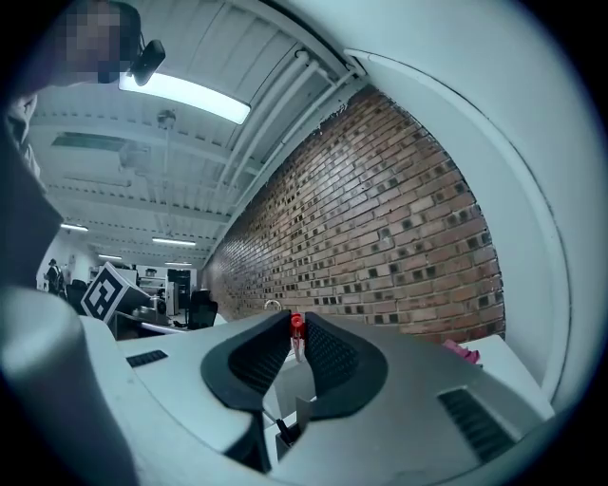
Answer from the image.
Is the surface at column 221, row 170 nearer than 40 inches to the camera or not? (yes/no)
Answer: No.
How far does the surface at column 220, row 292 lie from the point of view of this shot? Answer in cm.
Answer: Looks like 301.2 centimetres.
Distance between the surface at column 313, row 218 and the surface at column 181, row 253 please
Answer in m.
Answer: Somewhere around 4.837 metres.
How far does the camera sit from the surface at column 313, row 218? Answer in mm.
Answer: 1075 millimetres.
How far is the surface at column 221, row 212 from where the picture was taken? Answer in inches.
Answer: It's roughly 119.1 inches from the lens.
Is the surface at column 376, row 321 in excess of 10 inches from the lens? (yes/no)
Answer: Yes.
